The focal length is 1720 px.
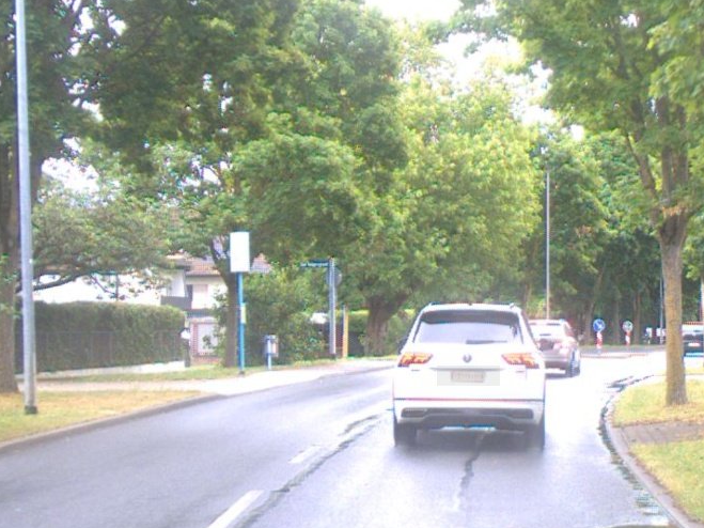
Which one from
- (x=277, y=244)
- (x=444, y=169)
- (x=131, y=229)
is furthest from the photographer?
(x=444, y=169)

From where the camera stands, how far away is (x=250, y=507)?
45.8ft

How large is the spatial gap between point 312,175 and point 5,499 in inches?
1225

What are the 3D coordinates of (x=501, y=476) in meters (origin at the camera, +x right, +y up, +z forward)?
(1.53, -2.06, 17.45)

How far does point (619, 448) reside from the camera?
20923 mm

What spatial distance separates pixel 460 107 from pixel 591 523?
2616 inches

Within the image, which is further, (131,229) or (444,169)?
(444,169)

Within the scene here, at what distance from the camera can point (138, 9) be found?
96.4 ft

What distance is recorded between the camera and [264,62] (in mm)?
27735

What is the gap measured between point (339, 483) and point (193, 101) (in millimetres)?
15759

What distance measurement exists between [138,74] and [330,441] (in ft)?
29.8

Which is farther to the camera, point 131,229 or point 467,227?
point 467,227

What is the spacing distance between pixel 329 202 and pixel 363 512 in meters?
38.4

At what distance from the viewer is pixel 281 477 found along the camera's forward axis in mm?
16929

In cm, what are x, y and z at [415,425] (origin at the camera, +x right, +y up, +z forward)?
(72, -175, 1949)

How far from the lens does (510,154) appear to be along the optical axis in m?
77.1

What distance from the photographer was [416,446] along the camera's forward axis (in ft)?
64.3

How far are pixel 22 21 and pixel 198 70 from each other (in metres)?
4.85

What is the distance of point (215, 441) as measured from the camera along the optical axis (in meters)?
21.4

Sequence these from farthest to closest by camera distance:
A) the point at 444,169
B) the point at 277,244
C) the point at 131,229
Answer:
1. the point at 444,169
2. the point at 277,244
3. the point at 131,229

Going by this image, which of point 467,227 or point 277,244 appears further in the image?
point 467,227

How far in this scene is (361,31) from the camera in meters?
47.8

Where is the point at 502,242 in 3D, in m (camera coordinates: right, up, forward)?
(6.75, 0.91, 76.75)
